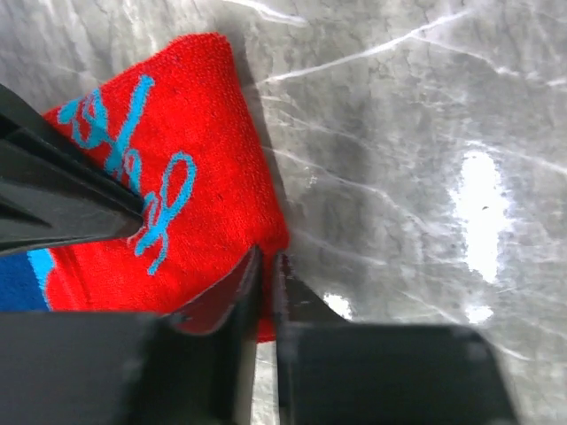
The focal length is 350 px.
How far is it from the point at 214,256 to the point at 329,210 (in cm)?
5.3

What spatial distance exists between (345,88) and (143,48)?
0.292ft

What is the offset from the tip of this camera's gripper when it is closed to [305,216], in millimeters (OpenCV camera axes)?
(16, -17, -4)

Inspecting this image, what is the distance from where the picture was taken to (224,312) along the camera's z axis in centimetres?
8.0

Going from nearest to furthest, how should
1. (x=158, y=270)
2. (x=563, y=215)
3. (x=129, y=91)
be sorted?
(x=563, y=215) < (x=129, y=91) < (x=158, y=270)

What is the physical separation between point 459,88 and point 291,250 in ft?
0.290

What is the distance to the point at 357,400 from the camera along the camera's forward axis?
2.9 cm

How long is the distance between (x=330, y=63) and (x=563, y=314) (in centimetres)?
12.7

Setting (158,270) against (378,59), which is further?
(158,270)

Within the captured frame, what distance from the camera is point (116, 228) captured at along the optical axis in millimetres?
146

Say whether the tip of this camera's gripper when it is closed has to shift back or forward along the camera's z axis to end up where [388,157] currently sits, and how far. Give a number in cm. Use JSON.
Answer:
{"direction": "back", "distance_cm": 1.9}

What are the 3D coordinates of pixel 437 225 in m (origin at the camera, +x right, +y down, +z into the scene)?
(0.059, 0.004, 0.131)

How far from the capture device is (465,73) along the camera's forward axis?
0.116 metres

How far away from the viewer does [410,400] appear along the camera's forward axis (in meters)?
0.029

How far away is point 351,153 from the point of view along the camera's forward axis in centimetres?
13.4

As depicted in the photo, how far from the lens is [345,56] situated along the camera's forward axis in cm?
12.6

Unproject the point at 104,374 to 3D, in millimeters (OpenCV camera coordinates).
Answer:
(-16, 14, 30)

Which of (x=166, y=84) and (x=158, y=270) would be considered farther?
(x=158, y=270)

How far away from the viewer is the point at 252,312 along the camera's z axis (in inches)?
4.04

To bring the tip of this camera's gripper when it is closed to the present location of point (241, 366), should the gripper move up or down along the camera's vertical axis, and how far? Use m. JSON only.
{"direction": "down", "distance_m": 0.017}

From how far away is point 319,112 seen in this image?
0.133 metres

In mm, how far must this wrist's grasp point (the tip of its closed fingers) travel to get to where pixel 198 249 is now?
31

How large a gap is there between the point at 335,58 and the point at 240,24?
0.131 ft

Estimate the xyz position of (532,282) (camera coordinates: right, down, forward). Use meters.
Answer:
(0.093, 0.025, 0.127)

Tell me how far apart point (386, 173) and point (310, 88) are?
0.143 feet

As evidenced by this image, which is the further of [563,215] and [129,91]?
[129,91]

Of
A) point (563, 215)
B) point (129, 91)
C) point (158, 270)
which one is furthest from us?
point (158, 270)
